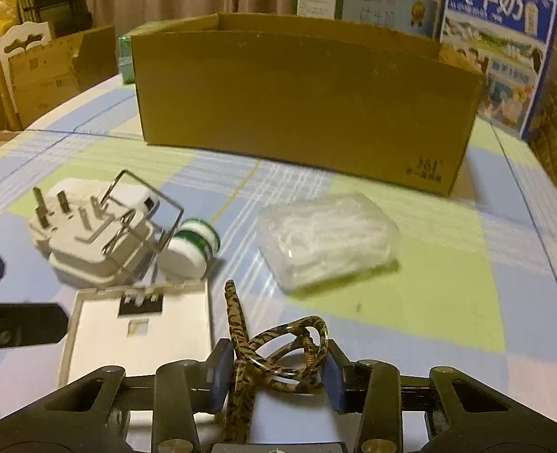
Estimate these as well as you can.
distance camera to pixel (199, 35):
27.9 cm.
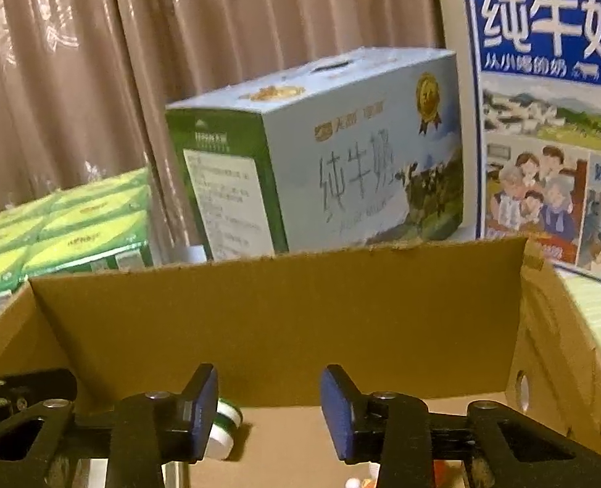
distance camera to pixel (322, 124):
31.8 cm.
